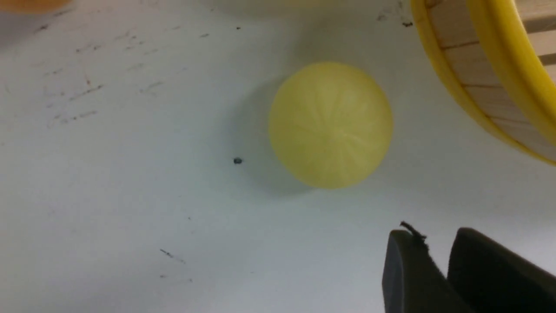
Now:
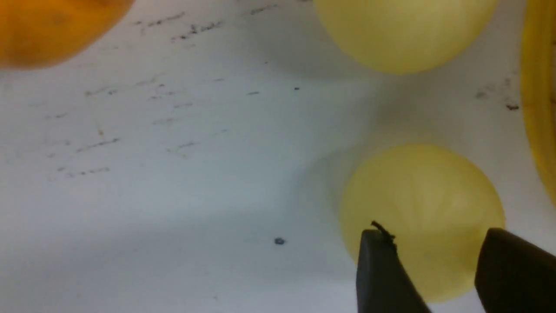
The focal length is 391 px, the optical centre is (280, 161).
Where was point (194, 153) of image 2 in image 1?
[163, 91]
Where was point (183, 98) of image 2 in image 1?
[150, 46]
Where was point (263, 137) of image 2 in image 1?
[217, 71]
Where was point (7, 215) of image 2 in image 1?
[16, 162]
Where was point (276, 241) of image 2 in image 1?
[234, 160]
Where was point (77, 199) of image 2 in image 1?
[72, 141]
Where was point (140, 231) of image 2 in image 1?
[125, 164]
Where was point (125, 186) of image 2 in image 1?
[110, 125]
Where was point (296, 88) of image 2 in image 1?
[237, 28]
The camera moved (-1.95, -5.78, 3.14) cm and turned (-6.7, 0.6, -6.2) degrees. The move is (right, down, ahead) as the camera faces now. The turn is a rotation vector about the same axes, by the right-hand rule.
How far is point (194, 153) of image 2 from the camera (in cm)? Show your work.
In image 1: (163, 91)
Lens distortion: small
With the camera's turn undone = (163, 91) rotated by (6.7, -0.6, 6.2) degrees = (166, 29)
Parallax in y = 29 - 153 = -124 px
Pixels from centre = 29 - 161 = -132 px
Depth = (focal length * move down - pixels from centre * move ahead) / parallax = (391 * (-5.78) - (-132) * 3.14) / (-124) = (-2259.98 - (-414.48)) / (-124) = -1845.5 / (-124) = 14.9 cm
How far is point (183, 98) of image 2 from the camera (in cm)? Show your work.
In image 1: (150, 46)
Lens distortion: small
With the camera's turn undone = (150, 46) rotated by (6.7, -0.6, 6.2) degrees = (156, -21)
Parallax in y = -21 - 98 = -119 px
Pixels from centre = -21 - 161 = -182 px
Depth = (focal length * move down - pixels from centre * move ahead) / parallax = (391 * (-5.78) - (-182) * 3.14) / (-119) = (-2259.98 - (-571.48)) / (-119) = -1688.5 / (-119) = 14.2 cm
